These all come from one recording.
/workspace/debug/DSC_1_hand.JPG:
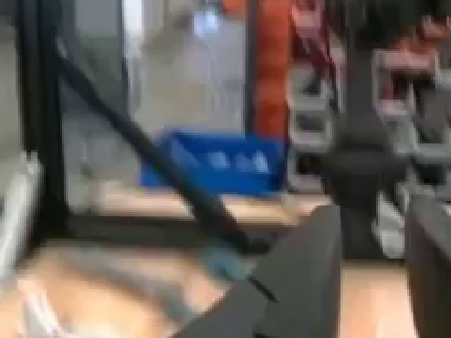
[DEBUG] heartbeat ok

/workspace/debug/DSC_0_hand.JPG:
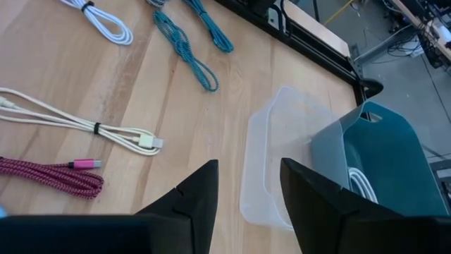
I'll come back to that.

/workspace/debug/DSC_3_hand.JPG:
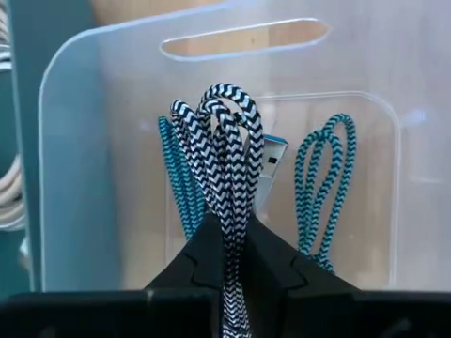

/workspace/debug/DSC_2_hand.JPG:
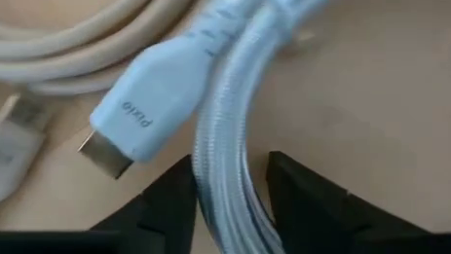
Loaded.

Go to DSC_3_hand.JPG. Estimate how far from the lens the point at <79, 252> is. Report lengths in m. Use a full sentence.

Judging by eye, the point at <79, 252> is 0.141 metres from the camera.

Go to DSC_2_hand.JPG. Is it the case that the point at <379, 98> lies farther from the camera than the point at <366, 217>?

Yep

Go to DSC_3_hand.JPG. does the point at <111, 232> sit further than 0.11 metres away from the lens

Yep

